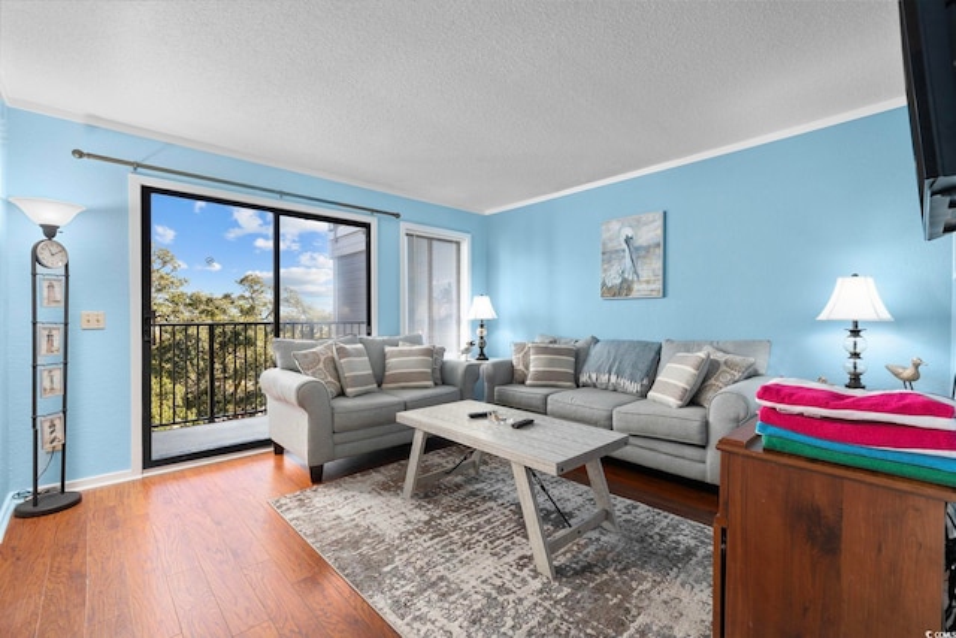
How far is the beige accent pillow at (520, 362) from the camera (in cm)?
384.4
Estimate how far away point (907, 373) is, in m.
2.271
